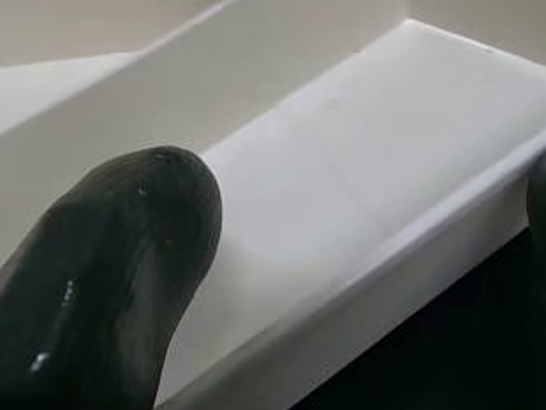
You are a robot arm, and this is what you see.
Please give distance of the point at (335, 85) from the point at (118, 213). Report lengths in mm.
About 74 millimetres apart.

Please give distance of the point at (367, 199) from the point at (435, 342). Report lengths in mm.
About 27 millimetres apart.

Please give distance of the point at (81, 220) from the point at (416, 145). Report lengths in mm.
About 75 millimetres apart.

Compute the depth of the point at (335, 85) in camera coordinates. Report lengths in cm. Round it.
About 14 centimetres from the camera.

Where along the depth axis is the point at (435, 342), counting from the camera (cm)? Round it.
Approximately 12 centimetres.

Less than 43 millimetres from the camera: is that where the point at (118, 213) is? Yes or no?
no

